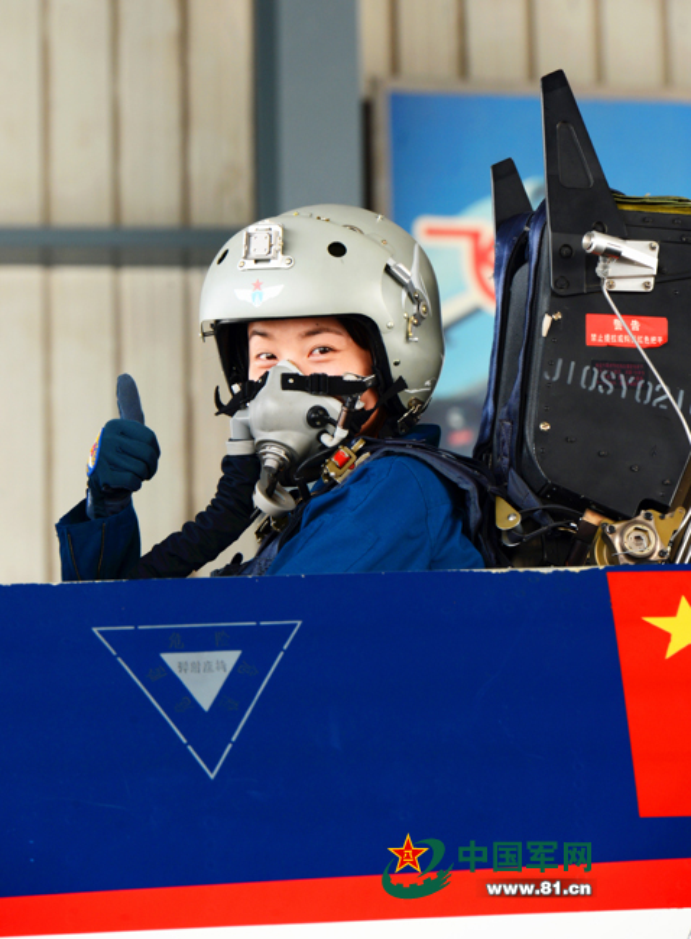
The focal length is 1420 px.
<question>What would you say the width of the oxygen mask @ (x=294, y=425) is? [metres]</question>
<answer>0.102</answer>
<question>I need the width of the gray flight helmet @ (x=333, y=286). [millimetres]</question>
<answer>247</answer>
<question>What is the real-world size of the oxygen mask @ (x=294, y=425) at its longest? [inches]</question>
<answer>6.7</answer>
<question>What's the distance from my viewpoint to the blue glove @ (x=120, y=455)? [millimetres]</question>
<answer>1656</answer>
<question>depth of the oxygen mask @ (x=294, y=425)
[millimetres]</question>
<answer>1614</answer>
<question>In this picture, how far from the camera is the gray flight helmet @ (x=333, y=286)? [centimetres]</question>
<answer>165.4</answer>
